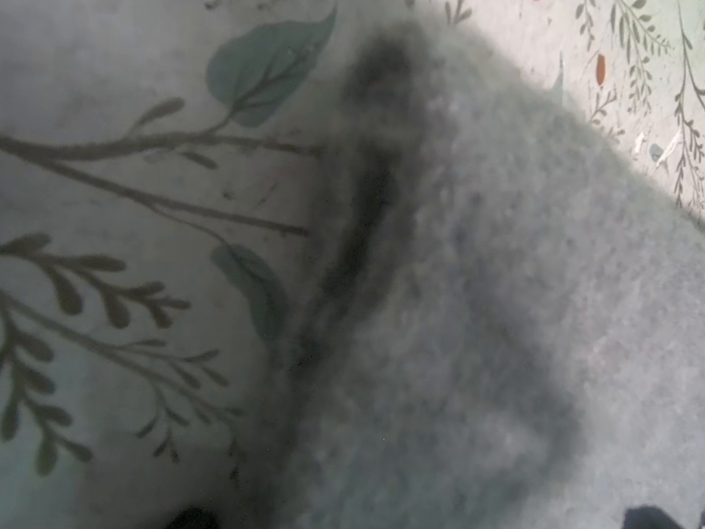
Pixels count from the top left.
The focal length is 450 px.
What is the depth separation between the point at (15, 299) and the point at (363, 8), the farther of the two in millimeters?
21
Tell me how far into the scene the point at (246, 56) sits, measured from the camera. I need it in millimeters.
90
Tell me the distance from the viewpoint to the point at (59, 342). I need it in millimeters.
83
camera to the point at (45, 336) distance pls
I need it in millimeters.
82
